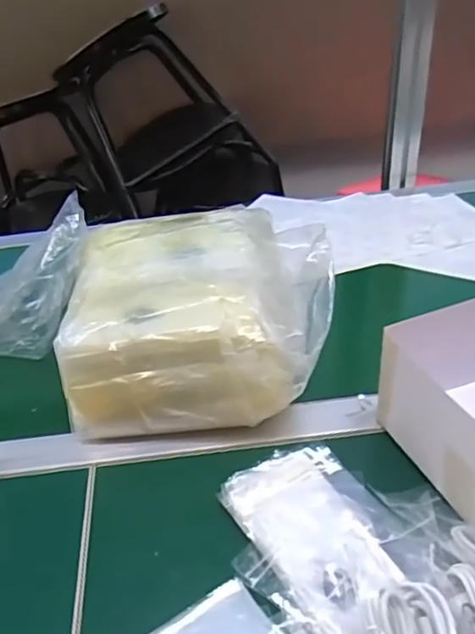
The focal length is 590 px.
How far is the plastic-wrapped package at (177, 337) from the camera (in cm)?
55.9
